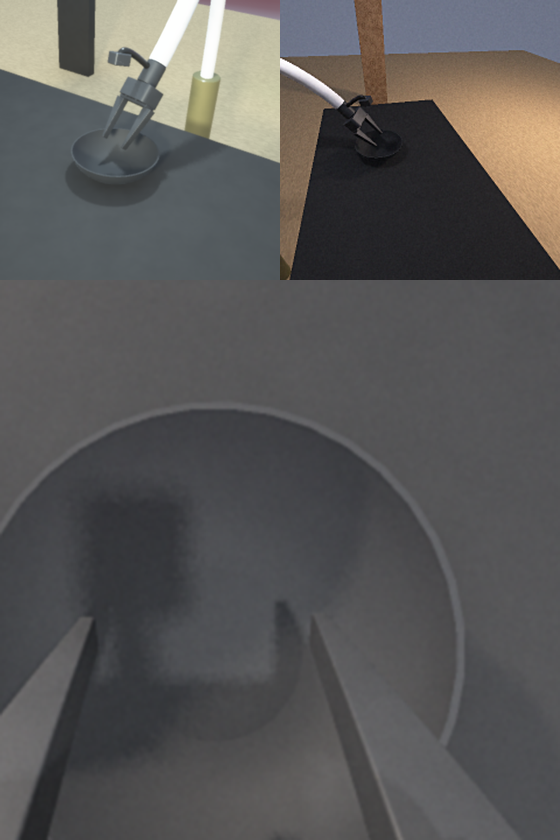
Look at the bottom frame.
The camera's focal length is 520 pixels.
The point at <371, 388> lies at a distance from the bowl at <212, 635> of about 14.3 cm.
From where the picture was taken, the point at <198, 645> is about 21.7 cm away.
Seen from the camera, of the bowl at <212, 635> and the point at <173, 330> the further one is the point at <173, 330>.
